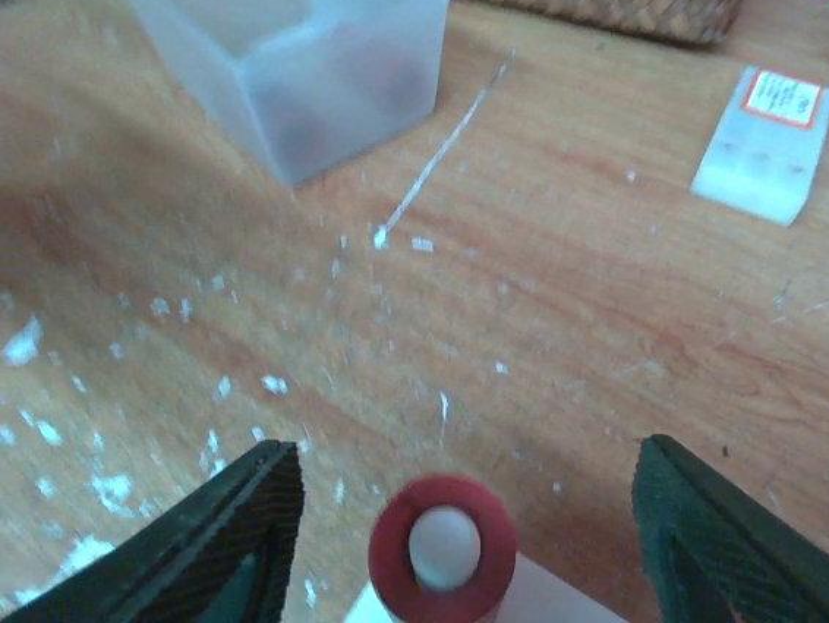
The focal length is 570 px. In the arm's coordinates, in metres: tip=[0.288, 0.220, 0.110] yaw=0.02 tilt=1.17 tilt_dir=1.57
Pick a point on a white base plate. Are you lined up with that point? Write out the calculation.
White base plate: pixel (538, 597)
Where the gripper would land if it went straight down: (466, 507)
Error right in the image ≈ 0.020 m
Error up in the image ≈ -0.005 m
Image right, in the arm's axes = (cos(yaw), sin(yaw)) = (cos(0.02), sin(0.02)) = (1.000, 0.020)
Image up, in the arm's axes = (-sin(yaw), cos(yaw)) = (-0.020, 1.000)
Move = error right · image right + error up · image up = 0.020 · (1.000, 0.020) + (-0.005) · (-0.020, 1.000) = (0.020, -0.005) m
Goal = tip + move = (0.288, 0.220) + (0.020, -0.005) = (0.308, 0.215) m
Length of the move = √(0.020² + (-0.005)²) = 0.021 m
Lined up (within 0.02 m)? 0.021 ≥ 0.02, so no
